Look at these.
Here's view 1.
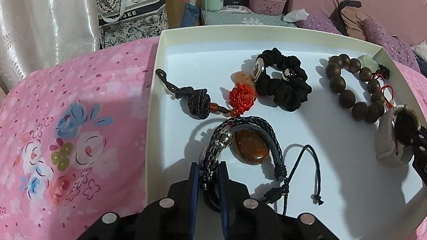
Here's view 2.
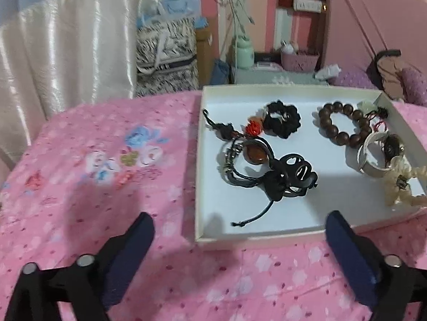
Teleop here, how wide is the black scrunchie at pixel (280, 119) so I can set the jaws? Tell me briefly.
The black scrunchie at pixel (280, 119): about 5.4 cm.
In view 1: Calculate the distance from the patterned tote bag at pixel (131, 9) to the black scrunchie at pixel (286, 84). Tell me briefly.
Just about 56.6 cm.
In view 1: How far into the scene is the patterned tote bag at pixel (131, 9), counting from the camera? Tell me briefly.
Maybe 48.2 cm.
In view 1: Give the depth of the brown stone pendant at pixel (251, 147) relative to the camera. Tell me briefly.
13.1 cm.
